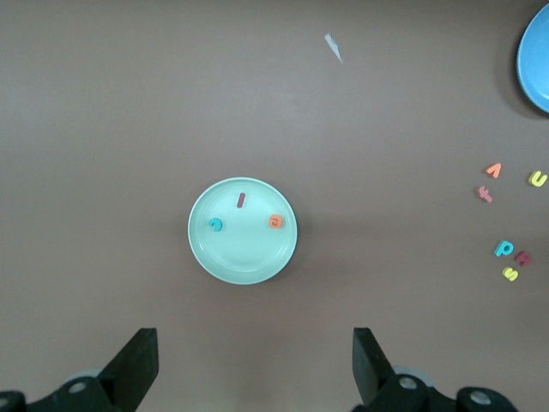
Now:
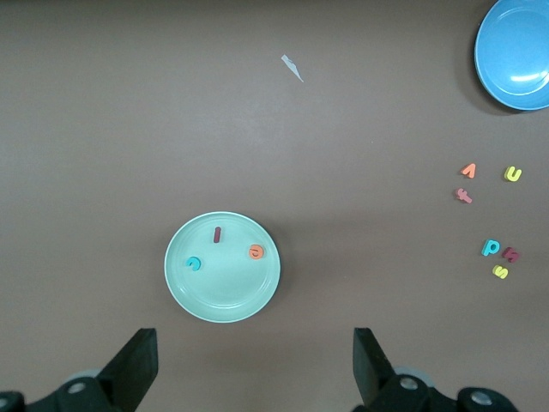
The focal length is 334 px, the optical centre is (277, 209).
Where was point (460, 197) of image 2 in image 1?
[481, 195]
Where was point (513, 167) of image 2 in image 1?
[539, 172]
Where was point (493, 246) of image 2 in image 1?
[507, 248]
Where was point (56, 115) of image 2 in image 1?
[105, 68]
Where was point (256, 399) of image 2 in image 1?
[256, 361]
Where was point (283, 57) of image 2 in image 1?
[326, 36]
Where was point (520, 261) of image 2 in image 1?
[531, 266]
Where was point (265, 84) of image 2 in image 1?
[305, 61]
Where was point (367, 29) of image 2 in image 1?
[413, 18]
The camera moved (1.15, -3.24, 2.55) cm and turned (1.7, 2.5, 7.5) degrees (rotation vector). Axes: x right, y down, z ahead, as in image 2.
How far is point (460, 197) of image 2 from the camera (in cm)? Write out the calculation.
Match in image 1: (481, 195)
Lens distortion: small
Corrected for the turn = (481, 195) rotated by (-1.7, -2.5, -7.5) degrees = (458, 180)
Shift in y = 180 - 197 = -17 px
Pixels from centre = 180 - 209 = -29 px
Depth = (focal length * move down - pixels from centre * move ahead) / shift = (334 * (-3.24) - (-29) * 2.55) / (-17) = (-1082.16 - (-73.95)) / (-17) = -1008.21 / (-17) = 59.3 cm
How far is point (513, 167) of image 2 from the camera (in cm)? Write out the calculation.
Match in image 1: (539, 172)
Lens distortion: small
Corrected for the turn = (539, 172) rotated by (-1.7, -2.5, -7.5) degrees = (509, 151)
Shift in y = 151 - 167 = -16 px
Pixels from centre = 151 - 209 = -58 px
Depth = (focal length * move down - pixels from centre * move ahead) / shift = (334 * (-3.24) - (-58) * 2.55) / (-16) = (-1082.16 - (-147.9)) / (-16) = -934.26 / (-16) = 58.4 cm
